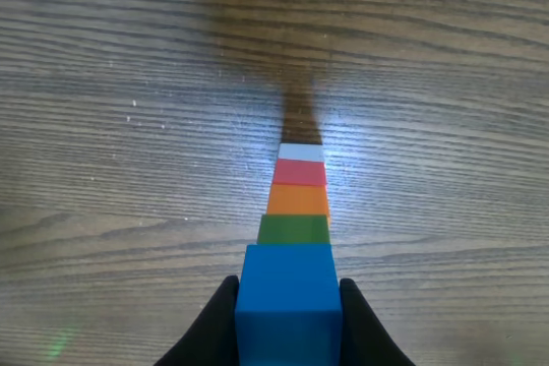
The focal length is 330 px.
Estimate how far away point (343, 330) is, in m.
0.078
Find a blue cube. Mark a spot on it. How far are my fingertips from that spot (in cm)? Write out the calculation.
Where the fingertips would meet: pixel (293, 288), depth ≈ 9.9 cm
Blue cube: pixel (288, 306), depth ≈ 7.8 cm
Ahead = object depth - fingertip depth = 7.8 - 9.9 = -2.1 cm
Right of the fingertips ≈ -0.1 cm
Down from the fingertips ≈ -0.2 cm
Total distance = sqrt(ahead^2 + right^2 + down^2) = sqrt((-2.1)^2 + (-0.1)^2 + (-0.2)^2) = 2.1 cm
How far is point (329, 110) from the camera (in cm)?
18.9
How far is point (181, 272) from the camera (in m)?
0.246
